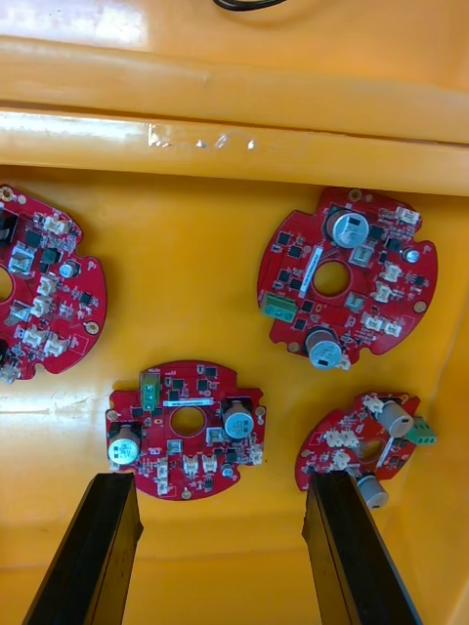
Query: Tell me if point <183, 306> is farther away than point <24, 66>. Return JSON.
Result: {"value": true}
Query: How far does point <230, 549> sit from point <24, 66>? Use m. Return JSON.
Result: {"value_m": 0.308}
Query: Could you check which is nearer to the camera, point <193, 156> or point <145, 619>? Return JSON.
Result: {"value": "point <193, 156>"}
